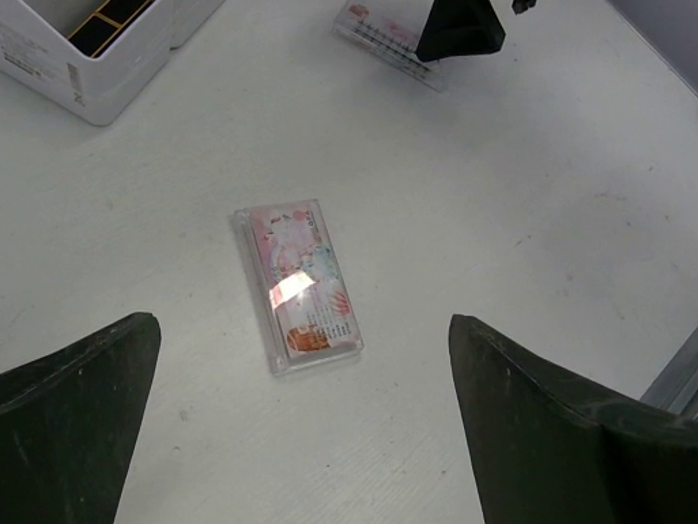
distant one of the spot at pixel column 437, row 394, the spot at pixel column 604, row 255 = spot at pixel column 604, row 255
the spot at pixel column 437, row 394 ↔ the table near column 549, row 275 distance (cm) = 15.2
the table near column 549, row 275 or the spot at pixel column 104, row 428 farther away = table near column 549, row 275
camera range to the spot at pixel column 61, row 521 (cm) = 9.5
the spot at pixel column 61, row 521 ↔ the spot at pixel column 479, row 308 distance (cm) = 36.1
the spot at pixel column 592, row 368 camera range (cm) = 43.4
